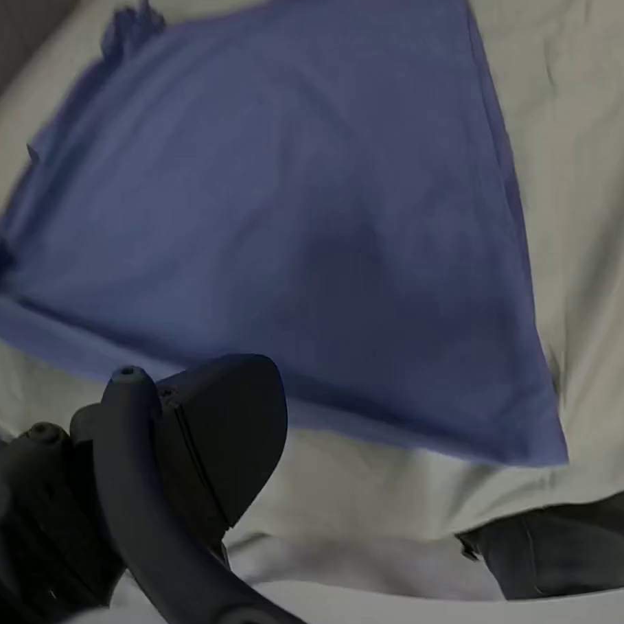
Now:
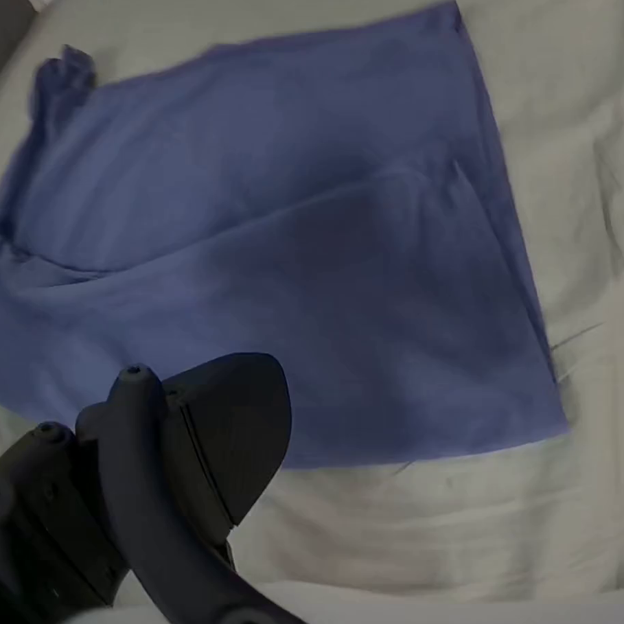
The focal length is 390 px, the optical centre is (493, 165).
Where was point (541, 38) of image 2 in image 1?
out of view
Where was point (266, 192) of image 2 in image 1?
[318, 61]
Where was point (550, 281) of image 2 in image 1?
[507, 101]
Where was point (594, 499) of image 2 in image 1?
[538, 234]
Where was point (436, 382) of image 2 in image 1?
[425, 149]
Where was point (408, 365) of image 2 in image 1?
[407, 140]
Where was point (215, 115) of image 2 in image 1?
[279, 28]
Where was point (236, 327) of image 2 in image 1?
[286, 129]
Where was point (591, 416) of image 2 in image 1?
[534, 175]
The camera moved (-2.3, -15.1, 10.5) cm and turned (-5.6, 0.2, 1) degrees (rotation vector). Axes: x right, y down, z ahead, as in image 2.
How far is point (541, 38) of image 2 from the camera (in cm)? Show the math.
Match in image 1: out of view, so can't triangulate
Estimated depth ≈ 32.4 cm
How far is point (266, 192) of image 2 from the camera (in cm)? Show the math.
Match in image 1: (318, 61)
Lens distortion: too large to triangulate
Estimated depth ≈ 23.3 cm
